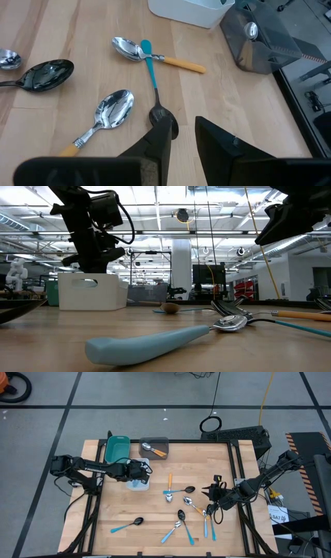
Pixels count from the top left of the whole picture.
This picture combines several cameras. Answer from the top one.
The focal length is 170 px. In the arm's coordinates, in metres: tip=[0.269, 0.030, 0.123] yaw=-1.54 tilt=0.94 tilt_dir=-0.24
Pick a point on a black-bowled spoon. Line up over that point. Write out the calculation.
Black-bowled spoon: at (154, 88)
Spot straight below the gripper: (138, 158)
Offset right in the image ≈ 0.017 m
Offset up in the image ≈ 0.112 m
Image right, in the arm's axes = (cos(yaw), sin(yaw)) = (cos(-1.54), sin(-1.54)) = (0.031, -1.000)
Image up, in the arm's axes = (-sin(yaw), cos(yaw)) = (1.000, 0.031)
Move = offset right × image right + offset up × image up = 0.017 × (0.031, -1.000) + 0.112 × (1.000, 0.031) = (0.113, -0.014) m
Goal = tip + move = (0.269, 0.030) + (0.113, -0.014) = (0.382, 0.016) m
Distance to move = √(0.113² + (-0.014)²) = 0.114 m
Lined up before moving (within 0.02 m)? 0.114 ≥ 0.02, so no
